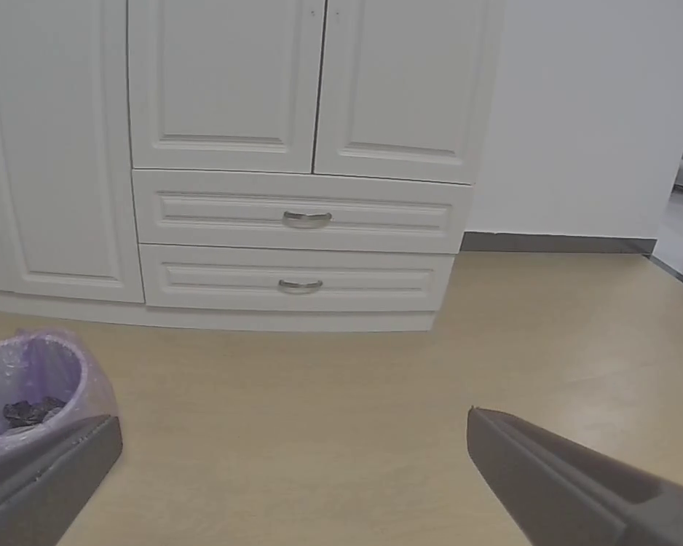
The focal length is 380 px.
**How far into the scene is pixel 81,67, counting from the camera?**
591 mm

**Camera-wise, pixel 635,244 or pixel 253,314, which is closer?**
Pixel 253,314

**Measure pixel 386,197 to pixel 507,36, straight line.**
954 mm

**How far apart, point to point, are pixel 598,95 and pixel 394,305?**
1358 mm

**Check: pixel 386,197 nearer than 400 mm to camera?**
No

**how far is pixel 81,67 from pixel 635,244 in real life**
2584 mm

